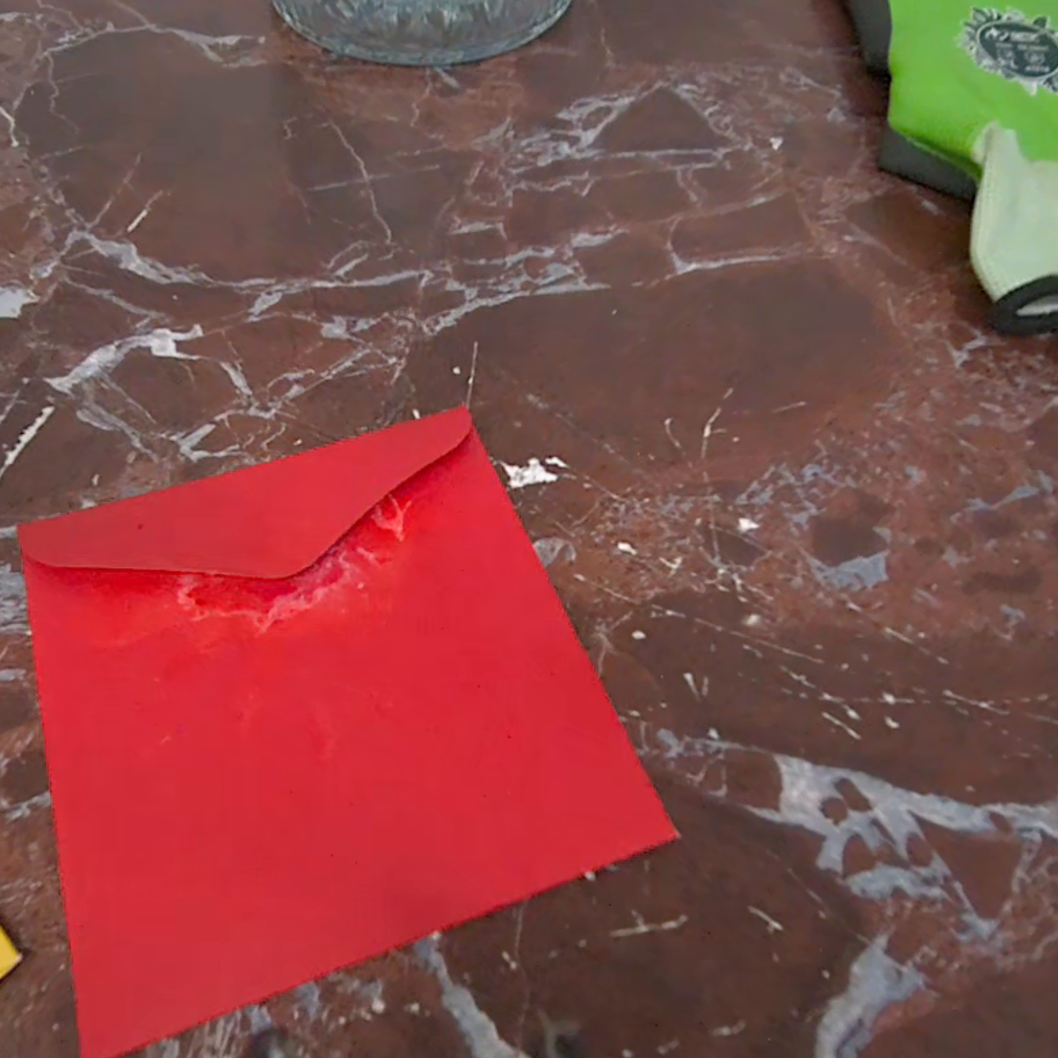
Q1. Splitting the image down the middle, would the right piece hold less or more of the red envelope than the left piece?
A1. Less

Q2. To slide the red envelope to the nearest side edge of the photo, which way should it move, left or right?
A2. Left

